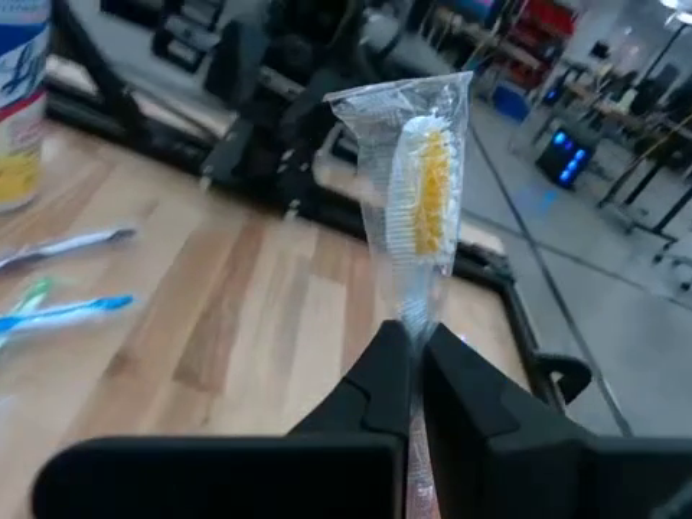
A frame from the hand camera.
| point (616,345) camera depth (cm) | 252.4 |
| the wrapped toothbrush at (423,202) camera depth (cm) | 9.1 |
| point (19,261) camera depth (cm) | 37.6 |
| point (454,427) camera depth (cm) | 7.1 |
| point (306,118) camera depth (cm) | 33.0 |
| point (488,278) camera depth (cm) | 64.4 |
